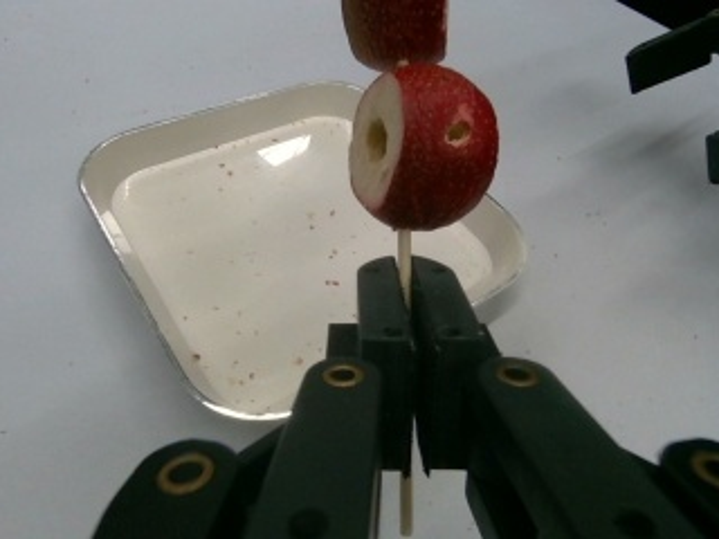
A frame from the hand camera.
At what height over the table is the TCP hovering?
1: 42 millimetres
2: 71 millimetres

2

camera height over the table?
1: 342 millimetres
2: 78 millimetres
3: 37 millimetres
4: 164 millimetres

4

